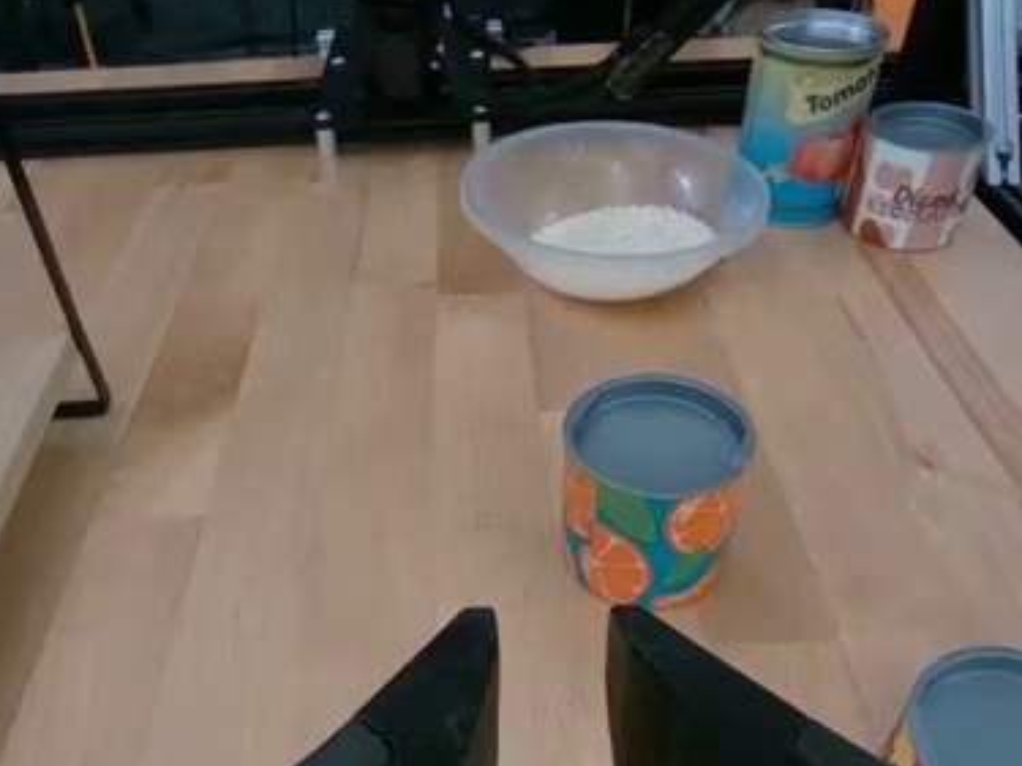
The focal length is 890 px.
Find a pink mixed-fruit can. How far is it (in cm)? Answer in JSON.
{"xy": [914, 175], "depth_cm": 46.0}
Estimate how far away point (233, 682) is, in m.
0.301
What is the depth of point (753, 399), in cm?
39.9
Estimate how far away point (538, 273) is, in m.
0.433
